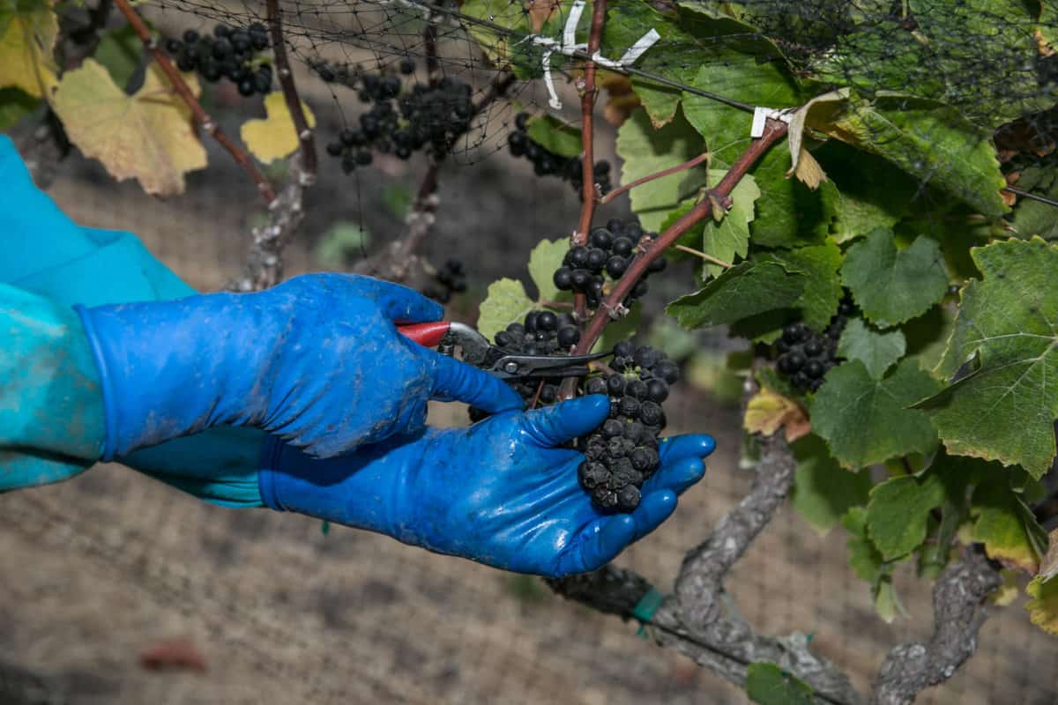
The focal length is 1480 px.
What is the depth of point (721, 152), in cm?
91.7
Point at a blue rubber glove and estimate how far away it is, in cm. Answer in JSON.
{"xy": [487, 491], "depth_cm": 91.9}
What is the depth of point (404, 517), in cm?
94.7
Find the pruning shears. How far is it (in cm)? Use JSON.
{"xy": [494, 354], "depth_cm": 94.3}
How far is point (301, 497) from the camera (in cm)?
98.1
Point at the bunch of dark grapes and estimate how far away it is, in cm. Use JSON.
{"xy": [628, 427], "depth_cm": 88.2}
